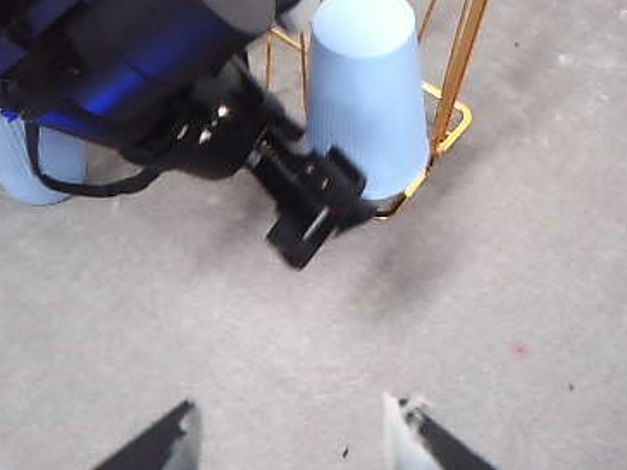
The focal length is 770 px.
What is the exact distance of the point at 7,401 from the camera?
445mm

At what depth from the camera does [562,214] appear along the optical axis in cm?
54.9

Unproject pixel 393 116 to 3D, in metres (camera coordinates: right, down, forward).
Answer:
(0.046, -0.068, 0.449)

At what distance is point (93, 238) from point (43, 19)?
248 millimetres

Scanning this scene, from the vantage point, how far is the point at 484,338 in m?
0.493

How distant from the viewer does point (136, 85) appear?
11.56 inches

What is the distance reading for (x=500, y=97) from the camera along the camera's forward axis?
0.604m

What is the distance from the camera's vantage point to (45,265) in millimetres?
495

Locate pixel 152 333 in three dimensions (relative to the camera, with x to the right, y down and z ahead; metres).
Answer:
(-0.100, 0.061, 0.477)

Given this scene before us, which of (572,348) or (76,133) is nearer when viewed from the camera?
(76,133)

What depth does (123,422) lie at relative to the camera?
0.444 meters

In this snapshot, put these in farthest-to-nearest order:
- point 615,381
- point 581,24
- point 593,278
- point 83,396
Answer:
point 581,24, point 593,278, point 615,381, point 83,396

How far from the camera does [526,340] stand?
0.494 metres

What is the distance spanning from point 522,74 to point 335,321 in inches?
10.50

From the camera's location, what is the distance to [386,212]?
0.538m

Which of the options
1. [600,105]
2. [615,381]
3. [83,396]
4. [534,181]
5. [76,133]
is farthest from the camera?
[600,105]

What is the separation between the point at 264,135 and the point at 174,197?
191 millimetres

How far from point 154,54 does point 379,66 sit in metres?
0.166

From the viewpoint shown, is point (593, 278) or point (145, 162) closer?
point (145, 162)

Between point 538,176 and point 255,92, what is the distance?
0.287 m

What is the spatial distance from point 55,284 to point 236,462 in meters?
0.162

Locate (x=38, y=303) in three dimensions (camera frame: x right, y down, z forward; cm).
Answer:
(-17.0, 4.3, 48.0)

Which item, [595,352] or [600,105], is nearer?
[595,352]
